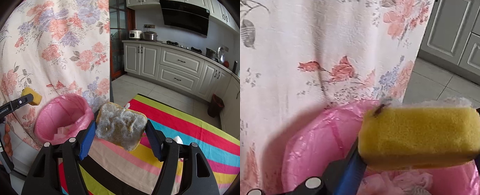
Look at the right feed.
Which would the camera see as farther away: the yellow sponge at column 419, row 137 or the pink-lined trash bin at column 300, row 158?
the pink-lined trash bin

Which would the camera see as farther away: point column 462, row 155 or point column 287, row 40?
point column 287, row 40

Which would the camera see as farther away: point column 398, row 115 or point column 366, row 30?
point column 366, row 30

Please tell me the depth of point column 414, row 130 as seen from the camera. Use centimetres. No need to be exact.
approximately 9 cm

